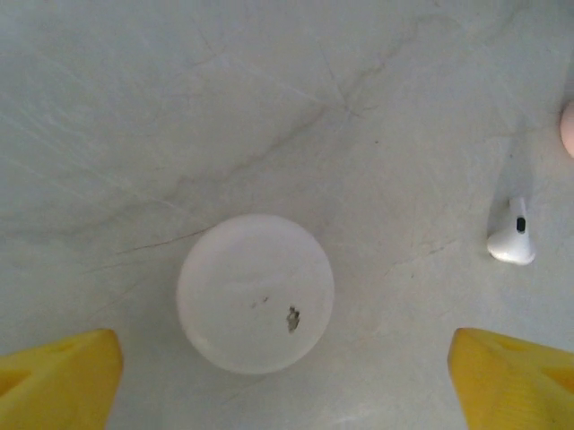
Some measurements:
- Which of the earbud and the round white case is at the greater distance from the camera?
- The earbud
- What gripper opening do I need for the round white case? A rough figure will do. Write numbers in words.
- Fifty millimetres
